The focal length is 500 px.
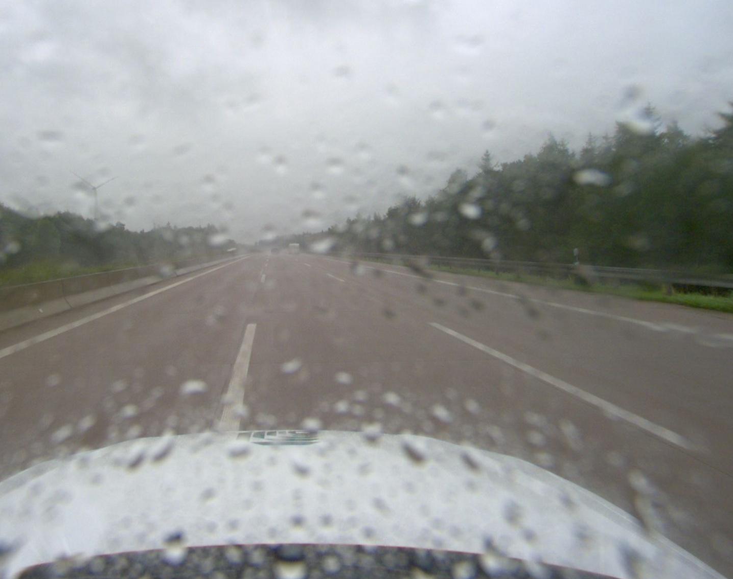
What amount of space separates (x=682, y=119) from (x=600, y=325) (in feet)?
134

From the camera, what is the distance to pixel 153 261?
851 inches

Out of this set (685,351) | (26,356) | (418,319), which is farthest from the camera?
(418,319)

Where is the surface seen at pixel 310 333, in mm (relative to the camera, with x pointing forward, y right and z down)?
(8637, -1053, 751)

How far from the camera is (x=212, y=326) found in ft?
30.6

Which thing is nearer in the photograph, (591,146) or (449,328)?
(449,328)

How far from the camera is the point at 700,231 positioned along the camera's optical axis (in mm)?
33251

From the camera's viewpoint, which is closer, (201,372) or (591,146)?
(201,372)

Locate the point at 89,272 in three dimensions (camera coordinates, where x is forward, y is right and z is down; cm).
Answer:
(1342, -824, -46)

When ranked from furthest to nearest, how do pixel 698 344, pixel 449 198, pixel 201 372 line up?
pixel 449 198
pixel 698 344
pixel 201 372

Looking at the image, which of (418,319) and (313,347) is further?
(418,319)

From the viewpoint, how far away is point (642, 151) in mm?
37219

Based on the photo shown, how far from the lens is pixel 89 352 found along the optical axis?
681 centimetres

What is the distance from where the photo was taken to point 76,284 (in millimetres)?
12025

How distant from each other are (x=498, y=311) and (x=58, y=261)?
38.8 feet

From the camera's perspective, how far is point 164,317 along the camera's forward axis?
10.2 m

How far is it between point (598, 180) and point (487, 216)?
18.7 meters

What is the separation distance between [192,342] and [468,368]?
414 centimetres

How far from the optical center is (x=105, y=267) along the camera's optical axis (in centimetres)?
1475

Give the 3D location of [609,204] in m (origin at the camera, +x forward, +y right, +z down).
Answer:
(39.63, 16.94, -6.26)

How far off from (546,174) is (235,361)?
2032 inches

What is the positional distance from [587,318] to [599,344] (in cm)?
297

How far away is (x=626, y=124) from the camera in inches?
1488
